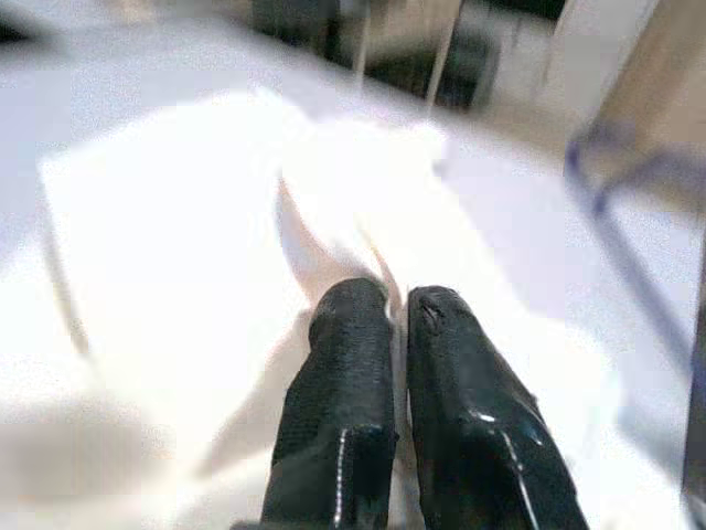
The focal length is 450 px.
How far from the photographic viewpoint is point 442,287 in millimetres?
89

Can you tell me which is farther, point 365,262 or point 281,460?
point 365,262

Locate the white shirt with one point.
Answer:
[199,253]

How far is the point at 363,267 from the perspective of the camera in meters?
0.100

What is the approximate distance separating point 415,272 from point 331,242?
0.070ft

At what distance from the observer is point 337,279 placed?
10.7 cm

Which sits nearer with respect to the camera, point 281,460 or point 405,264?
point 281,460

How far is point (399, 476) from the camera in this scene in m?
0.080

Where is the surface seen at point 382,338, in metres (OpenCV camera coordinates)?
(0.004, 0.011, 0.072)

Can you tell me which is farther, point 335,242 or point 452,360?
point 335,242

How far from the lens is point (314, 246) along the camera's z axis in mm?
109

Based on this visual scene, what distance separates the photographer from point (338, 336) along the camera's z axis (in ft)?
0.231

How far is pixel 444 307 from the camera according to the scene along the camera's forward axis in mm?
81

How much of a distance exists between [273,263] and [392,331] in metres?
0.043

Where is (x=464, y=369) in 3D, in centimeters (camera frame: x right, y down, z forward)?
(1.6, 1.4, 6.5)

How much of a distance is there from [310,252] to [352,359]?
49 mm

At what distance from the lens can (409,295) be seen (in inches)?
3.59
